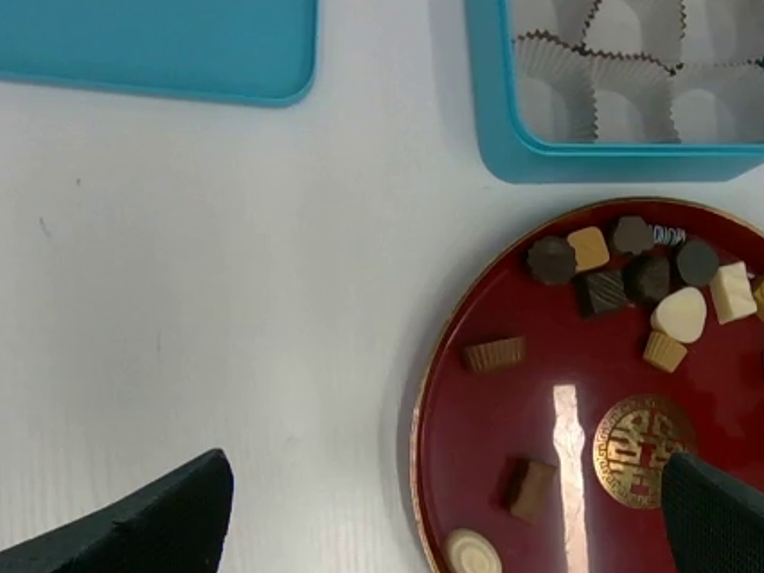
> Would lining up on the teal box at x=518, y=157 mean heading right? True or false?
True
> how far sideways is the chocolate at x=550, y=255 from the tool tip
I'd say 5.6 cm right.
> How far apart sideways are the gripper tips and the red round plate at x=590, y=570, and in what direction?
Roughly 8.1 cm right.
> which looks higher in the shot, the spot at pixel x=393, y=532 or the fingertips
The fingertips are higher in the shot.
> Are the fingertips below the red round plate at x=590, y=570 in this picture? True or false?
False.
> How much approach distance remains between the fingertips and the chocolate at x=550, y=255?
Roughly 22.9 cm.
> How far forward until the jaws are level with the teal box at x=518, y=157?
Estimated 26.1 cm.
